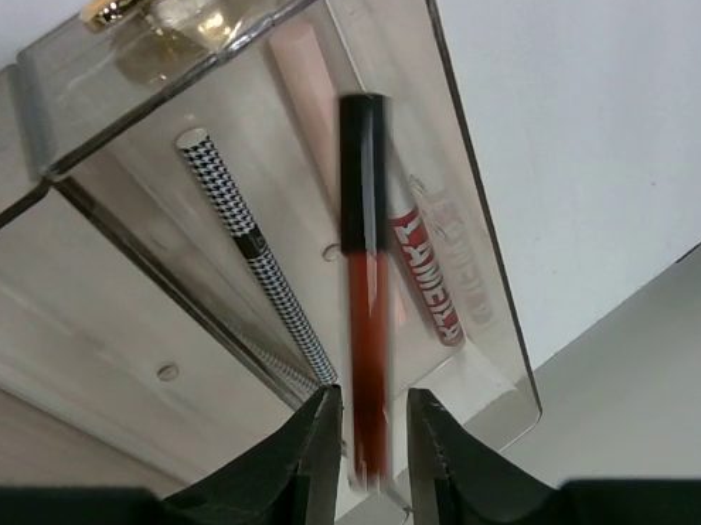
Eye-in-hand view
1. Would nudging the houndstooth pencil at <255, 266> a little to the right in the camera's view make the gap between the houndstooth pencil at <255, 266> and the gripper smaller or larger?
Smaller.
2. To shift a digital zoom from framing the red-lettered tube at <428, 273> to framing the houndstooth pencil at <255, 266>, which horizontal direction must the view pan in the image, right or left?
Left.
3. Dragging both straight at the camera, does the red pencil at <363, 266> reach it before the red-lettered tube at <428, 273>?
Yes.
